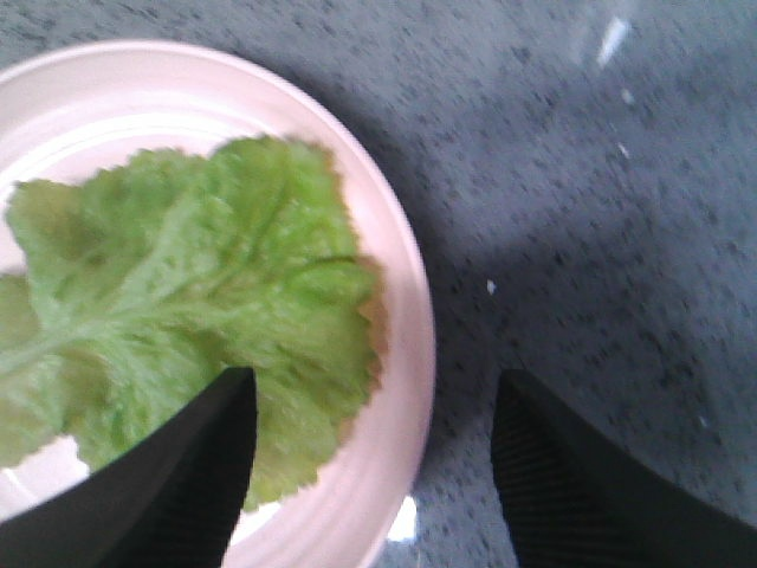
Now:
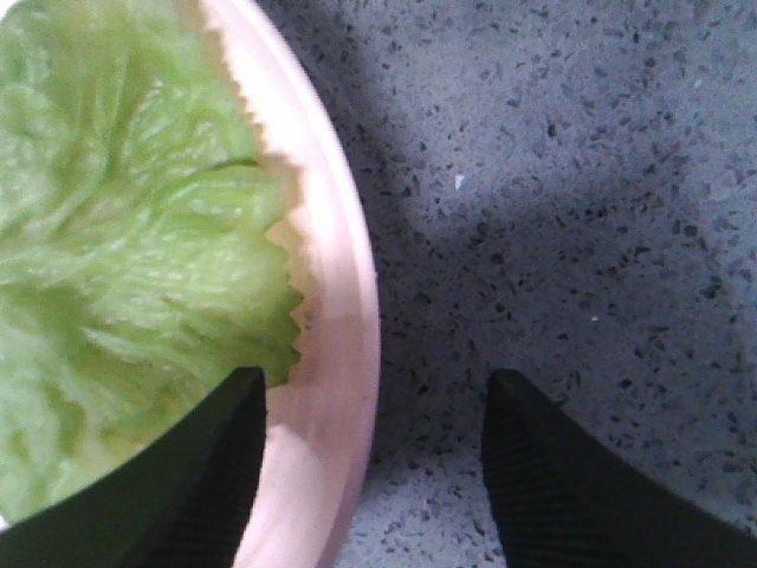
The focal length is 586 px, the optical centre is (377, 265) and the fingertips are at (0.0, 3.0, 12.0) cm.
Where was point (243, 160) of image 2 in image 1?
[343, 257]
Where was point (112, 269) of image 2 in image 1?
[246, 322]
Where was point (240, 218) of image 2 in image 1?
[341, 295]
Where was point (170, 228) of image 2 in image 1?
[292, 298]
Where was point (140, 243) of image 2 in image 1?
[269, 306]
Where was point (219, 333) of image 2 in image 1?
[313, 375]
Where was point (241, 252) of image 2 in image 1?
[338, 319]
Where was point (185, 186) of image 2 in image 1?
[303, 270]
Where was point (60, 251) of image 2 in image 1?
[212, 306]
